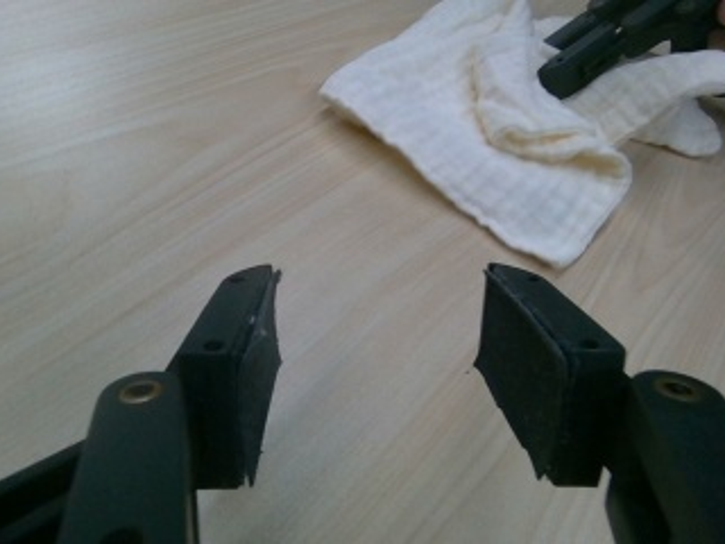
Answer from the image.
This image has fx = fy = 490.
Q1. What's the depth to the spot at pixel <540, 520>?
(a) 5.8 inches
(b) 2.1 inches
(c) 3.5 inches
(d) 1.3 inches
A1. (a) 5.8 inches

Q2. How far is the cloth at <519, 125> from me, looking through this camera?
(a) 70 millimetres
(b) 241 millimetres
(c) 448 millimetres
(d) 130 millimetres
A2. (b) 241 millimetres

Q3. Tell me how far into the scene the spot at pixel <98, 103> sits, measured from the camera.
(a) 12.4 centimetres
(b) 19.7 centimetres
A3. (b) 19.7 centimetres

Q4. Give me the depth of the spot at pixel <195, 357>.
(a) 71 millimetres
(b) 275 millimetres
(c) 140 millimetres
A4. (a) 71 millimetres

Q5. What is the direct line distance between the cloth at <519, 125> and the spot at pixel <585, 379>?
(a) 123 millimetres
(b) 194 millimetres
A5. (b) 194 millimetres

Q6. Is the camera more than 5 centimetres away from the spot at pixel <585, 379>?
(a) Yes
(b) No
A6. (a) Yes

